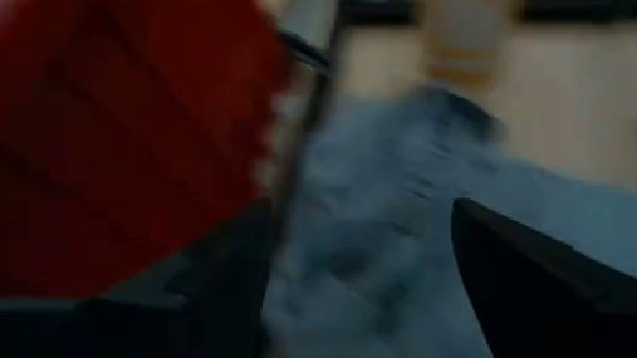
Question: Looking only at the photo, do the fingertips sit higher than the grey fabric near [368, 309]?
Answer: Yes.

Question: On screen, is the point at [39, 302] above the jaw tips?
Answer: No.

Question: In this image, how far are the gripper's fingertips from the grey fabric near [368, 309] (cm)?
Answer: ~15.7 cm.

